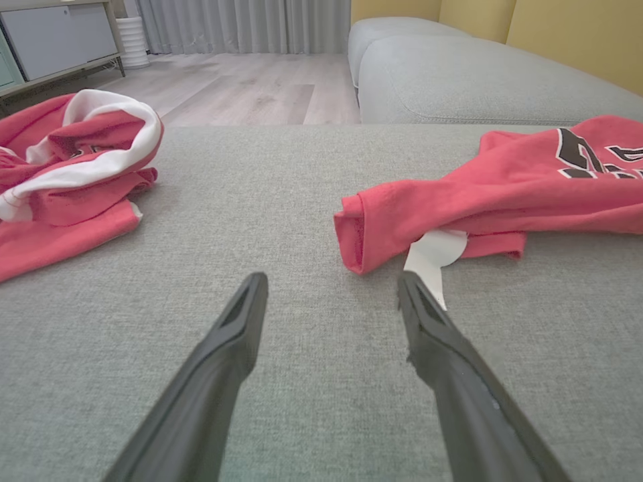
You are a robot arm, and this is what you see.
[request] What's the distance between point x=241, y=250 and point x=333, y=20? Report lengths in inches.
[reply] Around 143.9 inches
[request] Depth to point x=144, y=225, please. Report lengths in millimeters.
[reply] Around 229 millimeters
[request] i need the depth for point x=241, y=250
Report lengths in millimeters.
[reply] Around 204 millimeters
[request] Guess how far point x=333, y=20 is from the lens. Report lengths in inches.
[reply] Around 125.0 inches
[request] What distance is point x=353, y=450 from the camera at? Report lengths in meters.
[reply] Around 0.121 meters
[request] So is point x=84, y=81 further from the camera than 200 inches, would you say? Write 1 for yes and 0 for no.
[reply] 0
